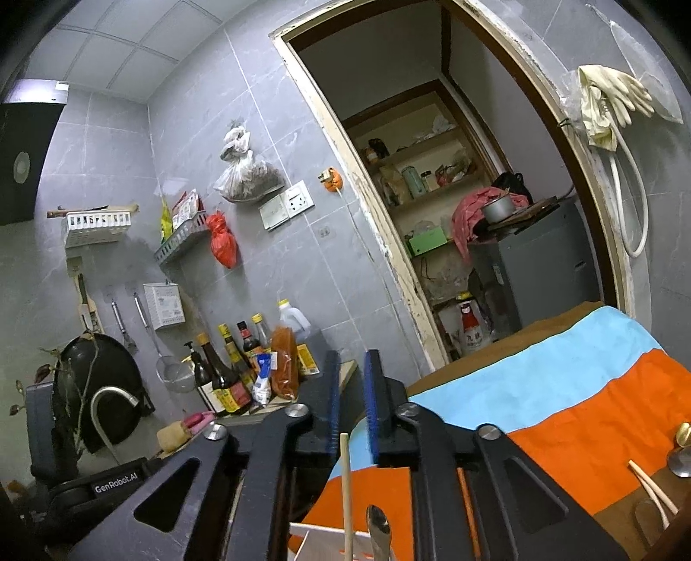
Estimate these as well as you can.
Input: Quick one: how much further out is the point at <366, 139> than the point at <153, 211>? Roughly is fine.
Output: ~1040 millimeters
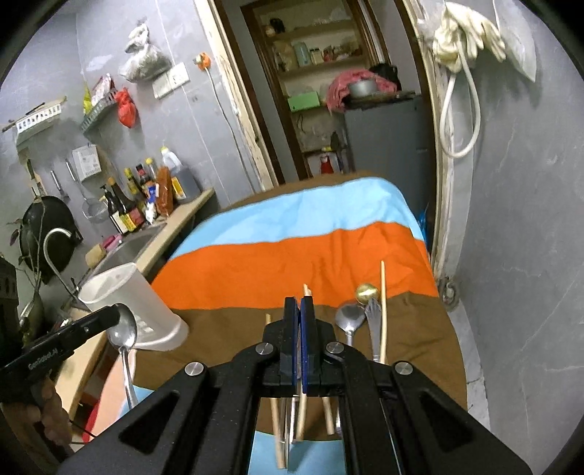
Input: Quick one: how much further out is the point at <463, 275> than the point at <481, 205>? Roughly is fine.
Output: ~242 millimeters
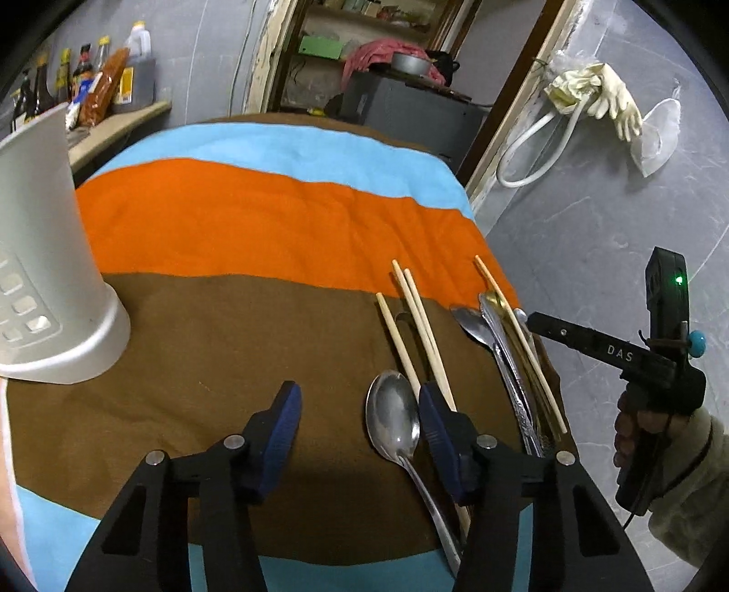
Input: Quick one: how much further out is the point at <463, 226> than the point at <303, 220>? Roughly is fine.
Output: ~89 millimeters
